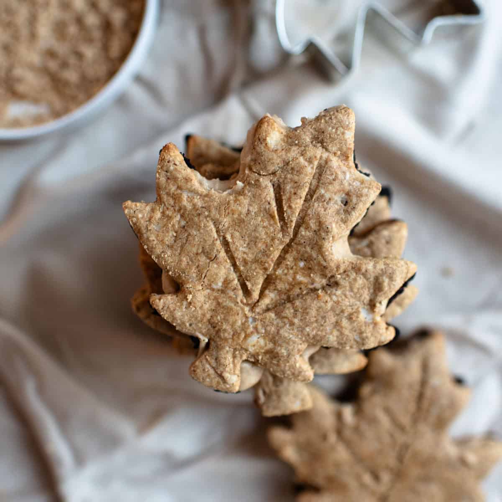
<question>Guess how far the maple leaf shaped cookie at (268, 251) is from the lens.</question>
<answer>approximately 21.5 centimetres</answer>
<question>Could you estimate how far the spot at (226, 315) is from the camera?</question>
<answer>approximately 21.8 centimetres</answer>
<question>10 centimetres: is the spot at (222, 241) farther than that from the camera?</question>
<answer>yes</answer>
<question>The spot at (282, 144): more than 30 centimetres from the lens or not?</question>
<answer>no</answer>
<question>What's the straight distance from the maple leaf shaped cookie at (268, 251) over to the spot at (242, 239)?</question>
<answer>approximately 0.7 centimetres</answer>
<question>the spot at (242, 239) further than 10 centimetres from cam</question>
<answer>yes</answer>
